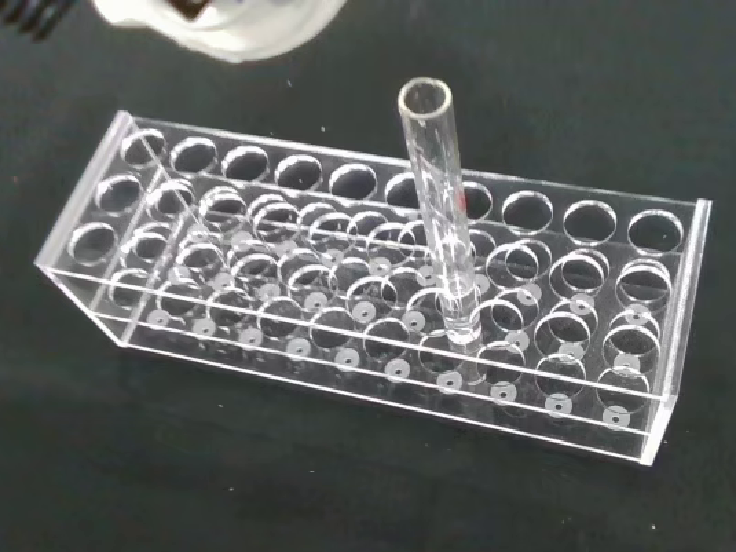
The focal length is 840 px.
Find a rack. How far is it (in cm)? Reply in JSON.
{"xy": [383, 296], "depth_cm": 38.5}
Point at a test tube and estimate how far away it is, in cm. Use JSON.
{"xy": [436, 207], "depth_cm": 28.4}
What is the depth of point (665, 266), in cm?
37.4
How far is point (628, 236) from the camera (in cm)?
38.5
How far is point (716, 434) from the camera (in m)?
0.341
